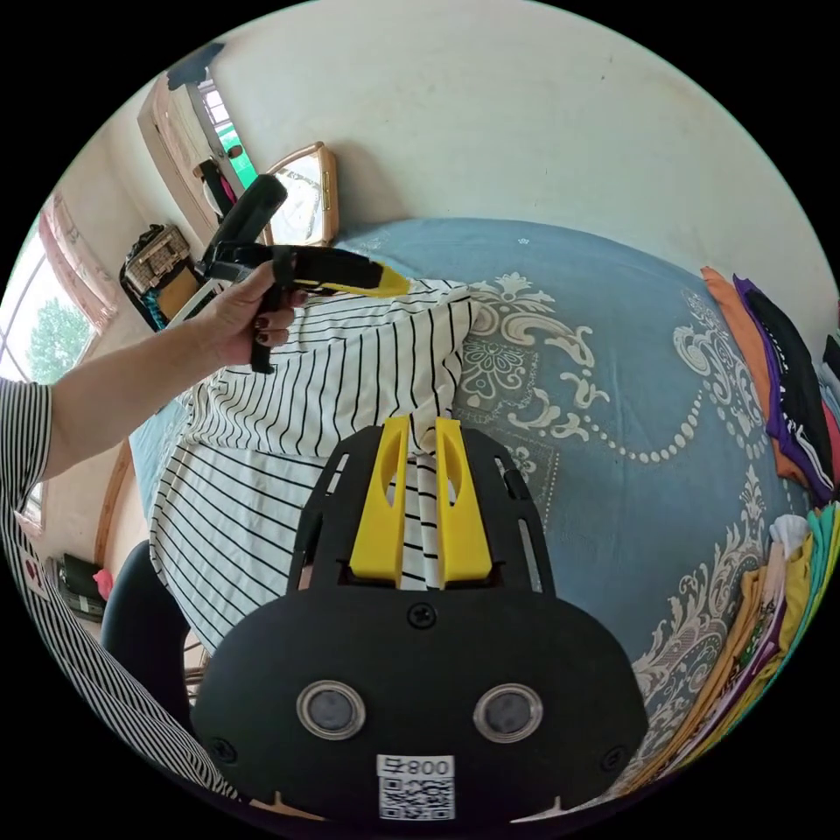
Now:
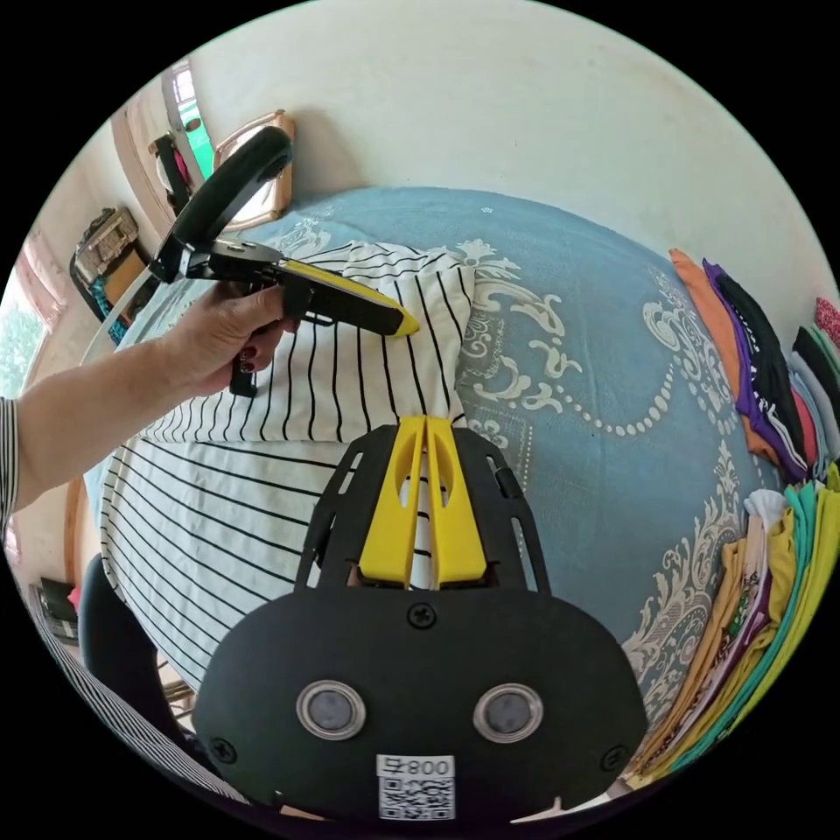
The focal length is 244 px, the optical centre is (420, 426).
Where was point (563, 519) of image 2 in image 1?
[582, 539]
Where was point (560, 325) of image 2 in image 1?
[590, 357]
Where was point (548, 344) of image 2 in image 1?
[578, 375]
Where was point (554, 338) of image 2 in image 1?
[584, 369]
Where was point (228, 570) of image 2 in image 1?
[280, 564]
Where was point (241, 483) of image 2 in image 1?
[299, 490]
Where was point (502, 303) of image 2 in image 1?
[537, 336]
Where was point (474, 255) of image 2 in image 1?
[511, 289]
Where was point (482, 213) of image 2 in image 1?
[519, 245]
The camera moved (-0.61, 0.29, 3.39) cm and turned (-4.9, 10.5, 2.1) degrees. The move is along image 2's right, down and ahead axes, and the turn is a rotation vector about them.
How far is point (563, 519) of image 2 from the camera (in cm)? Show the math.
Same point in image 1: (582, 539)
Lens distortion: too large to triangulate
Depth ≈ 17.8 cm
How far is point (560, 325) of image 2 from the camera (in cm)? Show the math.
Same point in image 1: (590, 357)
Lens distortion: too large to triangulate
Depth ≈ 26.0 cm
